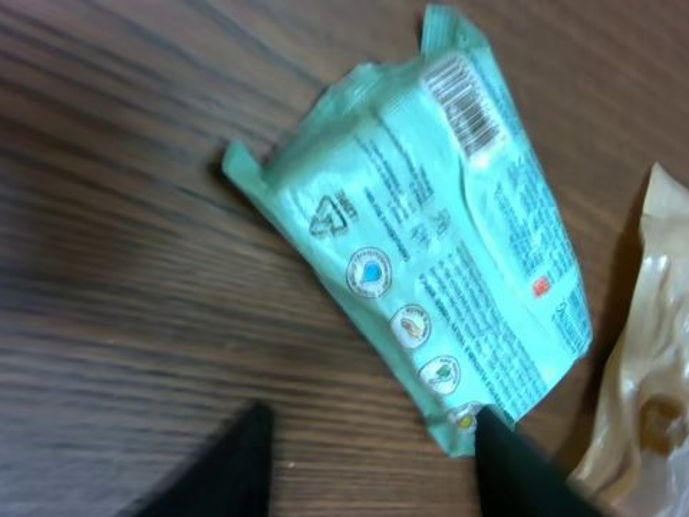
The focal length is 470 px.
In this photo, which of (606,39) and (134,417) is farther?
(606,39)

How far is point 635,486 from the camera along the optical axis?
0.581 ft

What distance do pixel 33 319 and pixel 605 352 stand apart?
21.5 centimetres

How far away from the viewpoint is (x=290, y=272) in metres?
0.132

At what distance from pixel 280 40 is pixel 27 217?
7.0cm

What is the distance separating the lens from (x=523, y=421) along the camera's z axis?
19.0cm

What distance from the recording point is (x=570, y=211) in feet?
0.583

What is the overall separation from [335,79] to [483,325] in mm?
80

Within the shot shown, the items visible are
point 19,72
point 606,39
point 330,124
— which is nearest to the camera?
point 19,72

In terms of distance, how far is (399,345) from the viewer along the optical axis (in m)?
0.127

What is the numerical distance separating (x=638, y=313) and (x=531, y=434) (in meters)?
0.068

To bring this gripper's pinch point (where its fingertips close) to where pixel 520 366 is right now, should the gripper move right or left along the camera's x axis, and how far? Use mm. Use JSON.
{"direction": "right", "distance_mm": 47}

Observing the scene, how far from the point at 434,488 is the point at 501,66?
0.504ft

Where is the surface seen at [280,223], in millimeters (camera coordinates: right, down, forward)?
(-15, -8, 112)

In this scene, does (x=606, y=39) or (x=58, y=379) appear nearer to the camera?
(x=58, y=379)

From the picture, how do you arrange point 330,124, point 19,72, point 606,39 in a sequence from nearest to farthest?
point 19,72, point 330,124, point 606,39

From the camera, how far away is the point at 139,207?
4.44 inches

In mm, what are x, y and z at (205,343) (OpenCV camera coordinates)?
(-36, 22, 126)

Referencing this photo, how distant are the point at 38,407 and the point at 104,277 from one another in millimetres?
33

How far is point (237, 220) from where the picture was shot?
0.403 feet

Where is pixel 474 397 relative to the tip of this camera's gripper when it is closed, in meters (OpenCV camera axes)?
(0.031, 0.007, 0.043)

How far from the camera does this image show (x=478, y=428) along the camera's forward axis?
9.0 centimetres

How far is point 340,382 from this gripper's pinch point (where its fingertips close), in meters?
0.053

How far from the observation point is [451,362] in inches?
5.17

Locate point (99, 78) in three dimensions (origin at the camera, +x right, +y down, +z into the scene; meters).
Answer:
(-0.052, -0.039, 0.104)

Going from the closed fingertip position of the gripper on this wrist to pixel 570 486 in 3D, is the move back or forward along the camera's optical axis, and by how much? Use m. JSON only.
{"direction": "back", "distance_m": 0.035}
